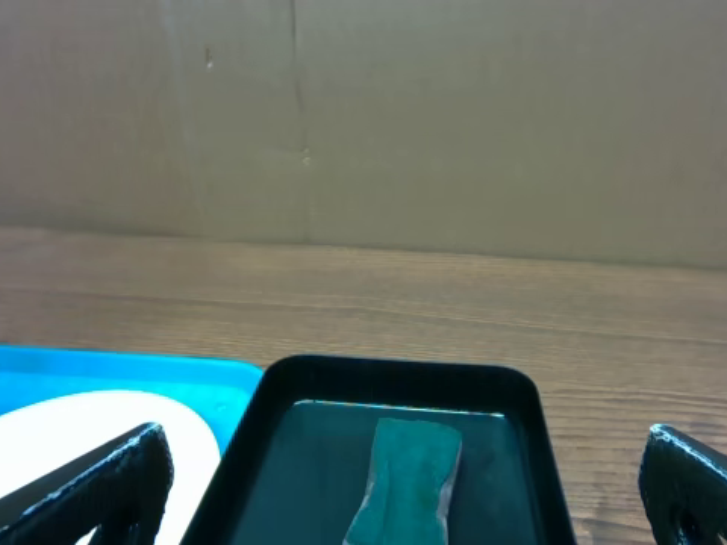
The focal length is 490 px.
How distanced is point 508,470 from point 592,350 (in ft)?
0.577

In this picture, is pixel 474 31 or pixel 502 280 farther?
pixel 502 280

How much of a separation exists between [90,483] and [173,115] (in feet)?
1.984

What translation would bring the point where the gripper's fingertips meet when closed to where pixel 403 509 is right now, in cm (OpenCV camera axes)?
(1.4, 9.0, 16.2)

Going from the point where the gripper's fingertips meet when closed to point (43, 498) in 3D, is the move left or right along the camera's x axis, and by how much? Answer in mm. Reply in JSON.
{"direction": "left", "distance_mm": 50}

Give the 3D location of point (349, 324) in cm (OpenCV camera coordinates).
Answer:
(-1.3, 5.1, 48.0)

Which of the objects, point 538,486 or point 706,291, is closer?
point 538,486

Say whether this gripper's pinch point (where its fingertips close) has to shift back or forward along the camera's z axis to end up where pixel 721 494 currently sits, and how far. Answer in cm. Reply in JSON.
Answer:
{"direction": "back", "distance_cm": 2.7}

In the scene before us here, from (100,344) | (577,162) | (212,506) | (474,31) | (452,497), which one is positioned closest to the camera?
(212,506)

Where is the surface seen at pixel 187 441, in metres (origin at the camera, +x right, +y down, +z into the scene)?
(-0.111, 0.107, 0.321)

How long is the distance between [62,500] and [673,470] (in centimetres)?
9.4

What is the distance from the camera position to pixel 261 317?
19.49 inches

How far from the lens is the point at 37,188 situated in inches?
27.16

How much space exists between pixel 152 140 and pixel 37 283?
21.0 centimetres

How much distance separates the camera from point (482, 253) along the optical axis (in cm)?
62.3

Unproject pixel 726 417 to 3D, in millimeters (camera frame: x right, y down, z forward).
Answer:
(274, 109, 347)

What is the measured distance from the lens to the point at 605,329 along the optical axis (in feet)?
1.514

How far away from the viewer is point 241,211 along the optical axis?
2.140ft

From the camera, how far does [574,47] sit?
49.5cm

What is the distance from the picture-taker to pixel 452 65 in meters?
0.526

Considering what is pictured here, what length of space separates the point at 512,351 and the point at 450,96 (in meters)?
0.291

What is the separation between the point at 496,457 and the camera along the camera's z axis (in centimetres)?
32.0

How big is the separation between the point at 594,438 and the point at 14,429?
387mm

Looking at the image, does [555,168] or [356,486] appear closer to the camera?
[356,486]

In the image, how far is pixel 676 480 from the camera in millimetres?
79

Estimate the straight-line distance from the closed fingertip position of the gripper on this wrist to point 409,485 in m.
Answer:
0.194

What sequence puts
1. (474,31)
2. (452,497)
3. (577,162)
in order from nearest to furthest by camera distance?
(452,497) → (474,31) → (577,162)
